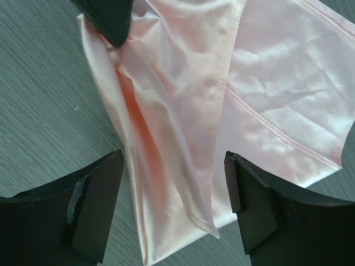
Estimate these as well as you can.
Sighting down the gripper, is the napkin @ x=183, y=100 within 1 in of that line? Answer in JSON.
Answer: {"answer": true}
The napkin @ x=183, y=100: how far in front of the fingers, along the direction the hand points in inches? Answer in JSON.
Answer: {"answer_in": 2.8}
